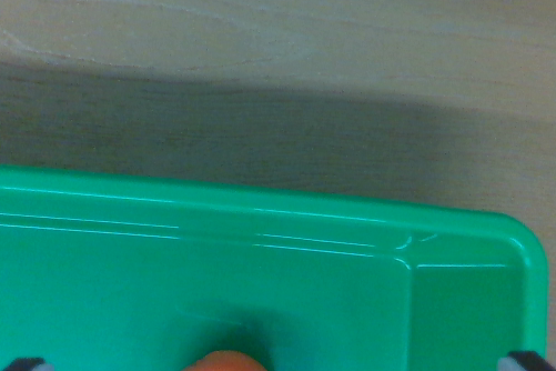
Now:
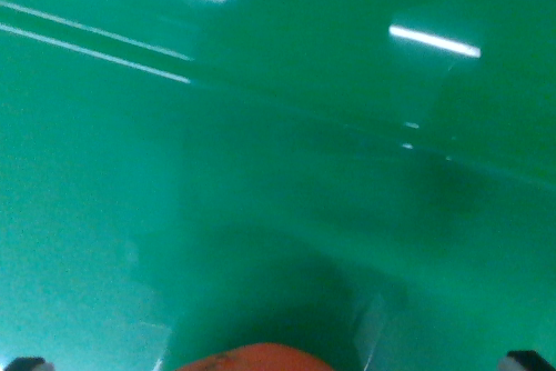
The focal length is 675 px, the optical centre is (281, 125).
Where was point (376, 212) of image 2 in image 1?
[260, 279]
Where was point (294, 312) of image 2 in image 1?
[230, 335]
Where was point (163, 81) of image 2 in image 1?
[148, 239]
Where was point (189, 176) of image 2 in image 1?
[168, 281]
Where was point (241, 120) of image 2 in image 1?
[188, 250]
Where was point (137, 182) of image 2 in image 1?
[144, 290]
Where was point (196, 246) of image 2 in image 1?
[178, 314]
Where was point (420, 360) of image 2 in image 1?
[293, 344]
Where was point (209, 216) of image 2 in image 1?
[181, 299]
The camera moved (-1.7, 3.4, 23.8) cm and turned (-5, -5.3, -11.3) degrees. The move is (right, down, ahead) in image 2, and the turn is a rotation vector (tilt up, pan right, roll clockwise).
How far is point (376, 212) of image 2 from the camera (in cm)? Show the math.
Same point in image 1: (260, 279)
Lens distortion: small
With the camera's turn undone = (260, 279) rotated by (5, 5.3, 11.3) degrees = (298, 217)
Parallax in x = 298 - 376 = -78 px
Pixels from centre = 298 - 281 = 17 px
Depth = (focal length * move right - pixels from centre * move ahead) / parallax = (675 * (-1.7) - 17 * 23.8) / (-78) = (-1147.5 - 404.6) / (-78) = -1552.1 / (-78) = 19.9 cm
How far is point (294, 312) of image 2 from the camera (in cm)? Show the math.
Same point in image 1: (230, 335)
Lens distortion: small
With the camera's turn undone = (230, 335) rotated by (5, 5.3, 11.3) degrees = (259, 264)
Parallax in y = 264 - 312 = -48 px
Pixels from centre = 264 - 125 = 139 px
Depth = (focal length * move down - pixels from centre * move ahead) / parallax = (675 * 3.4 - 139 * 23.8) / (-48) = (2295 - 3308.2) / (-48) = -1013.2 / (-48) = 21.1 cm
